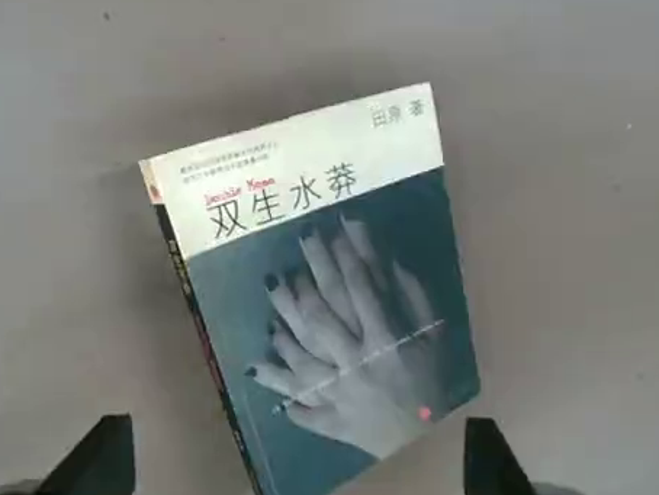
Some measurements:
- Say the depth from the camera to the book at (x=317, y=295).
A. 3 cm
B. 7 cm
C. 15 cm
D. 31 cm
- D
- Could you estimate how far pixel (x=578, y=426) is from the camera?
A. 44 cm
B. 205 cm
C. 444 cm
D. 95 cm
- A
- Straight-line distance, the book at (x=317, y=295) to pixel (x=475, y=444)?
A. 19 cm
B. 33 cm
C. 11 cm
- A
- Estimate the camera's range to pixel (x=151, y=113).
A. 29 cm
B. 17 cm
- A
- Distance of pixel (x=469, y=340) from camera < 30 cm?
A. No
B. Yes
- A
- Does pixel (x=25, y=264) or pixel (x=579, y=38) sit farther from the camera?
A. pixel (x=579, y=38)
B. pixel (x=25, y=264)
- A
